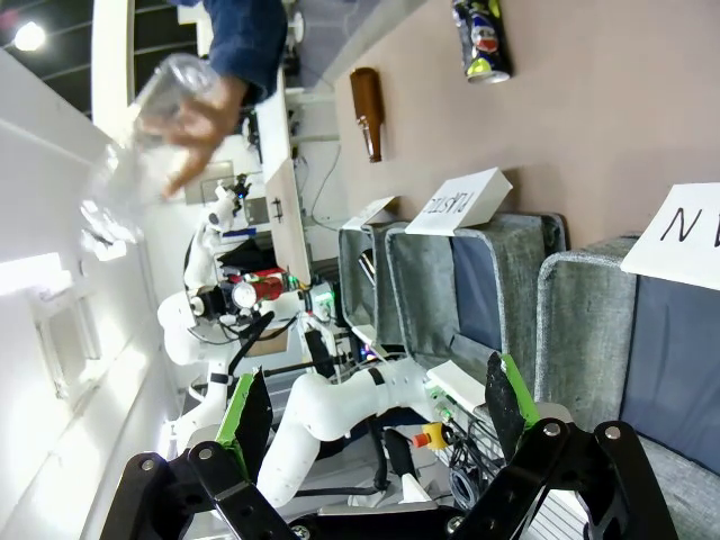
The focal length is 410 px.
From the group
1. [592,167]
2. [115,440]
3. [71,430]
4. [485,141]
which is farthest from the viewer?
[115,440]

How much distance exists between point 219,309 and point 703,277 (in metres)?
0.857

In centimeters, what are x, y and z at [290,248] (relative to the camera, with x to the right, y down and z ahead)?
(-37.8, -16.2, 222.8)

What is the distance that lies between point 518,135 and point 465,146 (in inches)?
4.61

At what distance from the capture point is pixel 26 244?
2.064 m

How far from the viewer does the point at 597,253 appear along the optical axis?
0.869 ft

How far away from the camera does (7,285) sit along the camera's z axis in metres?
1.767

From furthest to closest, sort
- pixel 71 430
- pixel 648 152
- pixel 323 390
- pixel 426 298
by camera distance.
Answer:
pixel 71 430
pixel 323 390
pixel 426 298
pixel 648 152

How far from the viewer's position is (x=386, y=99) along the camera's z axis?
0.750m

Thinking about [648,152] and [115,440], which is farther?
[115,440]

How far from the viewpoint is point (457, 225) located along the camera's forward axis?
43.0cm

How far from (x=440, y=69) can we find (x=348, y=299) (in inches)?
23.08

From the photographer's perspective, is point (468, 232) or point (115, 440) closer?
point (468, 232)

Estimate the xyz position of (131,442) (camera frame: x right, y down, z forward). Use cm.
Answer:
(-201.4, 145.3, 302.6)

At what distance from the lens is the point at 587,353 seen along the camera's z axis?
349mm

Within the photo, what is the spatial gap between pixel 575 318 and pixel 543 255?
0.259 feet

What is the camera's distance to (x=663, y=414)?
29.3 centimetres

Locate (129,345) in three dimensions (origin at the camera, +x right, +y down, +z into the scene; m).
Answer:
(-2.376, 0.706, 3.753)

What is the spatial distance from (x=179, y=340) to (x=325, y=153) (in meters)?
2.270

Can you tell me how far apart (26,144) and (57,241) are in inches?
31.71

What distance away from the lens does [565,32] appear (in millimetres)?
321

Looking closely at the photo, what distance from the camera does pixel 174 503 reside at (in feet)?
0.292
